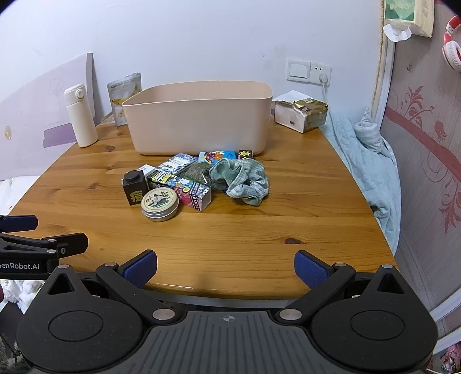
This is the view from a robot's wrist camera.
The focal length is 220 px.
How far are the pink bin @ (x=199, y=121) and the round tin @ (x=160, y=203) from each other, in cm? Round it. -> Close to 17 cm.
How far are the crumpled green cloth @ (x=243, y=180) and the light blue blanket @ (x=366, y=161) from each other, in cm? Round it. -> Close to 43 cm.
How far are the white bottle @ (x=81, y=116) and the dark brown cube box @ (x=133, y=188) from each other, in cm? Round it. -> Close to 36 cm.
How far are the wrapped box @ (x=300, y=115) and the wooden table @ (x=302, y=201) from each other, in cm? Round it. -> Close to 29 cm.
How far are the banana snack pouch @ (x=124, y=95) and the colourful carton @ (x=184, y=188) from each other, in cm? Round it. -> Close to 48 cm.
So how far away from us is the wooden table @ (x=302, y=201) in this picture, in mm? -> 311 mm.
